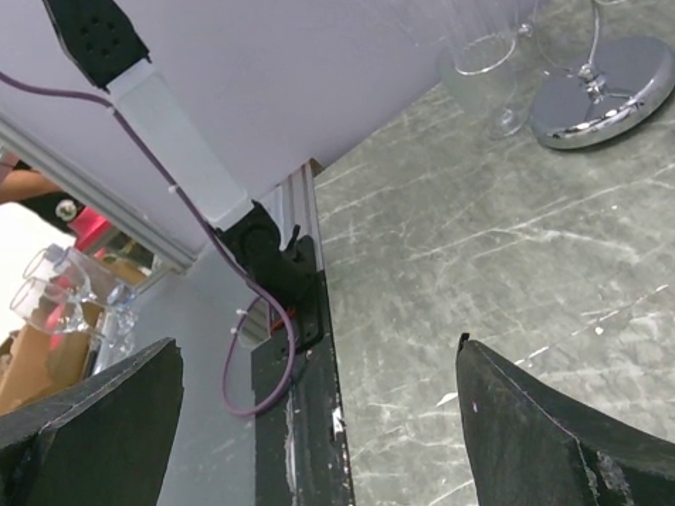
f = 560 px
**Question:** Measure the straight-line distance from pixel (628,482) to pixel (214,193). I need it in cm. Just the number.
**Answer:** 59.1

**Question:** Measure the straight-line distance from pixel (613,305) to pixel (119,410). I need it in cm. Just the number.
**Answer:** 43.4

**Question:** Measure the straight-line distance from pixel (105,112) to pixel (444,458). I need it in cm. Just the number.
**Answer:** 70.5

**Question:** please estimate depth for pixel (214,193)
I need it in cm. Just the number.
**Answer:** 61.9

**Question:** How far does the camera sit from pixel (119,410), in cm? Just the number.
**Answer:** 10.5

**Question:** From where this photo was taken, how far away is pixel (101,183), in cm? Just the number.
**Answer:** 92.6

